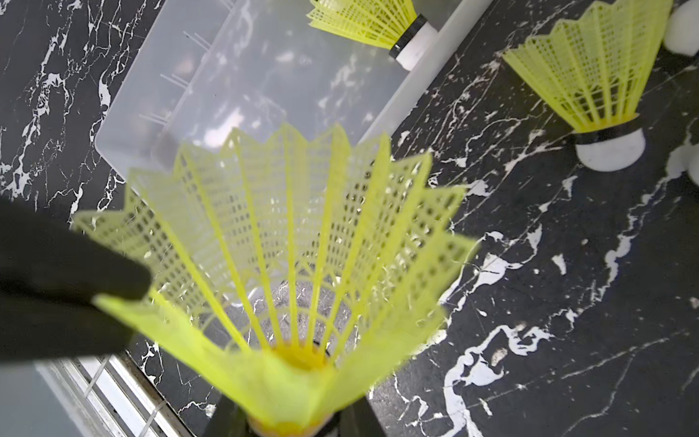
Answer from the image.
- the box at (x=247, y=77) depth (from camera) (millimetres): 250
- farther item, point (x=106, y=409) vs point (x=515, y=291): point (x=106, y=409)
- distance the box at (x=247, y=77) to point (x=511, y=417) (millimetres): 287
- camera-to-point (x=609, y=138) distance (millimetres): 187
- distance camera to point (x=8, y=40) (millimetres): 314
- point (x=511, y=417) camera distance (millimetres): 223
